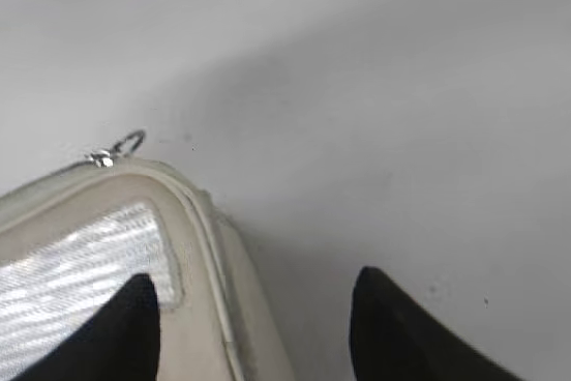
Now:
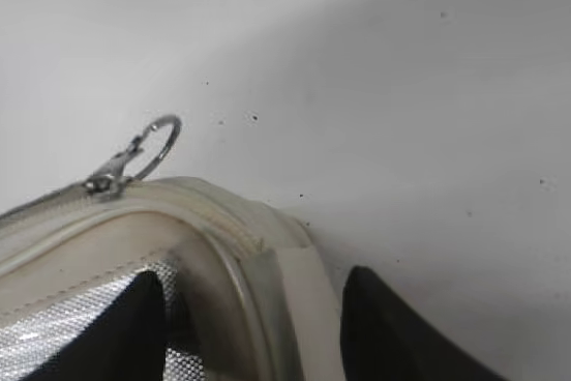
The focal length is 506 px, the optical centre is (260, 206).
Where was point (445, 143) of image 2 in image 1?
[329, 155]
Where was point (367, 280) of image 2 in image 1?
on the gripper
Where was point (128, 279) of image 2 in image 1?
[122, 221]
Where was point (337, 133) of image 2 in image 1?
[255, 150]
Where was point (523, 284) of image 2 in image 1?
[384, 250]
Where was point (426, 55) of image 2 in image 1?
[314, 95]
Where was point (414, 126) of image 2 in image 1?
[308, 144]
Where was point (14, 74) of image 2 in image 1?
out of view
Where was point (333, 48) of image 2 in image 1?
[250, 90]
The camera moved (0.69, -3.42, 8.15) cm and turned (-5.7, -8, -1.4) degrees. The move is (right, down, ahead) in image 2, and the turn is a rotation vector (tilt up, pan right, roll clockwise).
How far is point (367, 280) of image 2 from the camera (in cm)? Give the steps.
Match in image 1: it moves with the camera, so can't triangulate
Depth by eye ~ 11.1 cm
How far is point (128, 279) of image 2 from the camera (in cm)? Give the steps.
Match in image 1: (122, 221)
Lens distortion: small
Corrected for the turn = (122, 221) rotated by (5.7, 8, 1.4) degrees = (196, 168)
Parallax in y = 168 - 279 = -111 px
Pixels from centre = 168 - 206 = -38 px
Depth = (focal length * move down - pixels from centre * move ahead) / parallax = (506 * (-3.42) - (-38) * 8.15) / (-111) = (-1730.52 - (-309.7)) / (-111) = -1420.82 / (-111) = 12.8 cm
